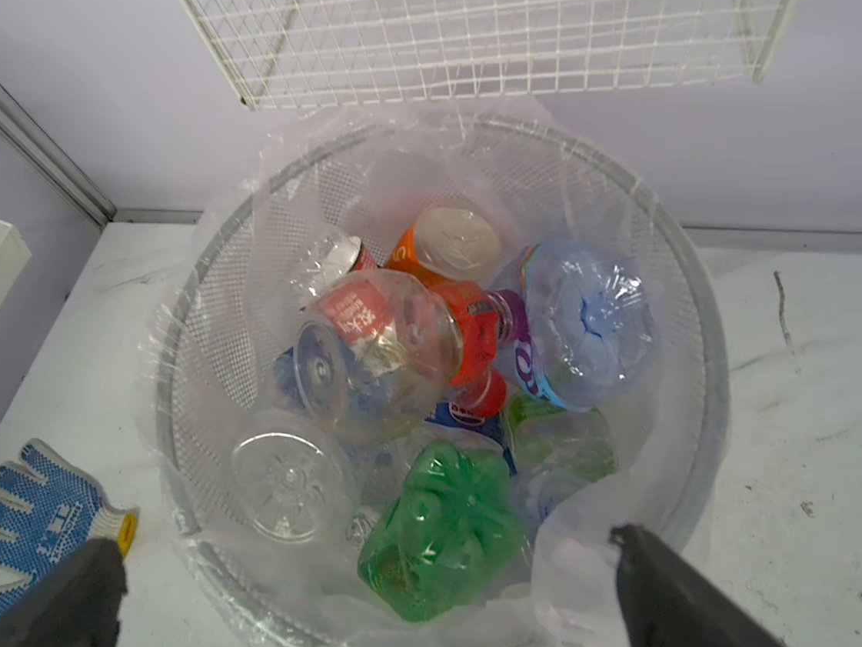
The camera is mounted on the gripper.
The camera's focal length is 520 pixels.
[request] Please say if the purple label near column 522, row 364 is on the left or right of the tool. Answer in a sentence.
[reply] The side of the gripper that the purple label near column 522, row 364 is on is the right.
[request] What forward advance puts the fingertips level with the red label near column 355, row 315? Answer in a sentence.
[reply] The remaining forward travel before the fingers are even with the red label near column 355, row 315 is 6.7 in.
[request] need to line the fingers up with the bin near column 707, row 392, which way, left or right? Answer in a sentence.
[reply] For alignment with the bin near column 707, row 392, the direction of travel is right.
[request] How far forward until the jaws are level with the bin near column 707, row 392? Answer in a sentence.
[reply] Only counting the approach direction, the bin near column 707, row 392 is forward of the fingertip plane by 3.7 in.
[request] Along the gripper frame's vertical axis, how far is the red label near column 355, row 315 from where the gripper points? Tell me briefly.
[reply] Go 2.3 in down.
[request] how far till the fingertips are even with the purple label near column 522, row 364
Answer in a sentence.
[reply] The forward offset of the purple label near column 522, row 364 from the gripper's fingertips along the gripper's axis is 7.0 in.
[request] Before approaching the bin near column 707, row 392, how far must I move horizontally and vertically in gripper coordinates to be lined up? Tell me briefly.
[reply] Go 5.3 in right and 1.7 in down.
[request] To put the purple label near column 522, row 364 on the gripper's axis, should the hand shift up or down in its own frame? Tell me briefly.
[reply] Go down.
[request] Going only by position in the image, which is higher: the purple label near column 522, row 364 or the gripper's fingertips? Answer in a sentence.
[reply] The purple label near column 522, row 364 is higher in the image.
